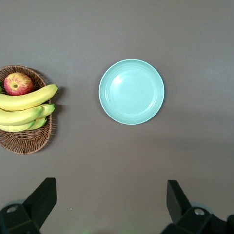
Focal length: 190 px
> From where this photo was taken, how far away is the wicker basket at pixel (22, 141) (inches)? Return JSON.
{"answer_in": 25.2}
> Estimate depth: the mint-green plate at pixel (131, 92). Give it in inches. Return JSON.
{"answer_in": 23.3}
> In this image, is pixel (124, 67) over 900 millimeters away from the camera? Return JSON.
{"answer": false}
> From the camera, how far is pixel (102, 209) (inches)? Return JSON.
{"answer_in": 26.6}
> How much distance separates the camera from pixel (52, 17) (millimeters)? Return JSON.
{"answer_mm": 575}
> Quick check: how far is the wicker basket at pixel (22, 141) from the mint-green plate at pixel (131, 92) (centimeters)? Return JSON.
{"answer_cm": 40.1}
